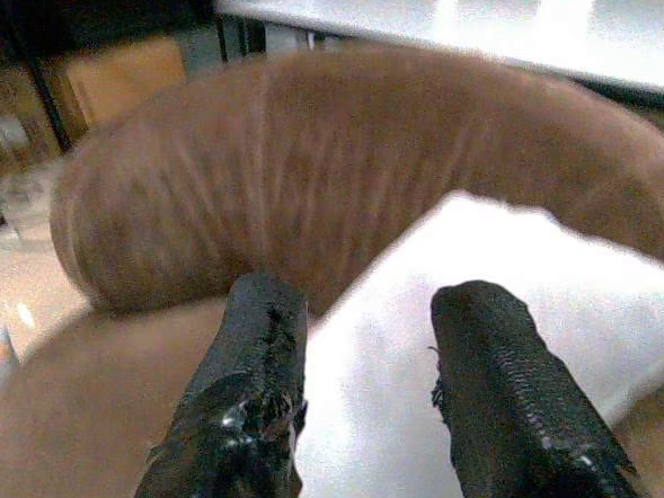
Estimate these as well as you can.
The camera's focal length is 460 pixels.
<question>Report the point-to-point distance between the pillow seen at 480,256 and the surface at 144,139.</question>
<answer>Approximately 50.2 cm.</answer>
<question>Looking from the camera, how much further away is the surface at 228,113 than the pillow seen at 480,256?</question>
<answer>Roughly 31.8 cm farther from the camera.</answer>
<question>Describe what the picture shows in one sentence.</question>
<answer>Two dark, worn gripper fingers point toward a white surface and a thick, brown, padded object that looks like a cushion or a seat, with a pale tabletop behind it.</answer>
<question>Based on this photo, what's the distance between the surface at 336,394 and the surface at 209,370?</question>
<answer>They're about 27.0 cm apart.</answer>
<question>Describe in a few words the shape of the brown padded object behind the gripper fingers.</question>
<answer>Thick, rounded and curved</answer>
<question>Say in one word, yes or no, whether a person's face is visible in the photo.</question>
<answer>No</answer>
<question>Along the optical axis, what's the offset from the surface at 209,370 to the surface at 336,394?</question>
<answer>25.5 cm more distance.</answer>
